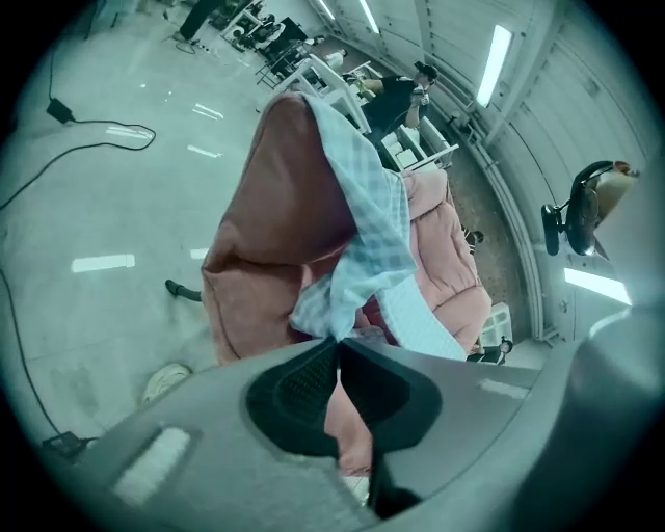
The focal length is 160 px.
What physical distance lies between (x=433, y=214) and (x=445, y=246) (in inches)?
5.02

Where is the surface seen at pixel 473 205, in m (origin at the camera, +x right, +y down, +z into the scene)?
(2.497, -1.010, 2.212)

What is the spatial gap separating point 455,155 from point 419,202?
10.590ft

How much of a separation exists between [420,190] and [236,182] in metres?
0.91

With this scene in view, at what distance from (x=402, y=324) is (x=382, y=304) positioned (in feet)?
0.32

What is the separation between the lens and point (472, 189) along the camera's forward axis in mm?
2178

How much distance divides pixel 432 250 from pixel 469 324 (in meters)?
0.30

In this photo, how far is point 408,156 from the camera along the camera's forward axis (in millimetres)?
2108

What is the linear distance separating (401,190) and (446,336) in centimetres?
44.9

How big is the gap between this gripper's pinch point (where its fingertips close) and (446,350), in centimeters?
46.2

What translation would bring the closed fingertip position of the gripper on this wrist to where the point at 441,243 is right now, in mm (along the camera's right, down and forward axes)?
(384, -118, 407)

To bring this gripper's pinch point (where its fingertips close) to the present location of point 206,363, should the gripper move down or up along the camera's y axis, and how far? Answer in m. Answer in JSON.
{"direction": "down", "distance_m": 0.271}

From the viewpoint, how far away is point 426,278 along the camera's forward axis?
539mm

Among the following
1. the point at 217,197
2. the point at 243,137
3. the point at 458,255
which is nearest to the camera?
the point at 458,255

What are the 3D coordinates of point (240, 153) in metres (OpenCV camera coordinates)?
(-0.629, -0.723, 0.840)

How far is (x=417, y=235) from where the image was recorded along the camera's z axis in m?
0.53

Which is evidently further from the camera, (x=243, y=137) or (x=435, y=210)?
(x=243, y=137)

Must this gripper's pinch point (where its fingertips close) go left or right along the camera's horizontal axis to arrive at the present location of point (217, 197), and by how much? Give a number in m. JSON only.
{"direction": "left", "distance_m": 0.574}

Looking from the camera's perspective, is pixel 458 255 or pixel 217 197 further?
pixel 217 197

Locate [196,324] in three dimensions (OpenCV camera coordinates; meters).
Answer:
(-0.443, 0.205, 0.391)

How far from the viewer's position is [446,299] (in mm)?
534

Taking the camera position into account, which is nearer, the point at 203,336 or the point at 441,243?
the point at 203,336

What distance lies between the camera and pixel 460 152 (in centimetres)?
213.9

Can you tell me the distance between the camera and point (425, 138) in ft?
7.43

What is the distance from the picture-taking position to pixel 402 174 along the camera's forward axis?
38.3 cm

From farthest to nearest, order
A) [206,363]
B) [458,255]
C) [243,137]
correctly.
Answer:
[243,137] > [458,255] > [206,363]

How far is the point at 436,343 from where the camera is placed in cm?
37.6
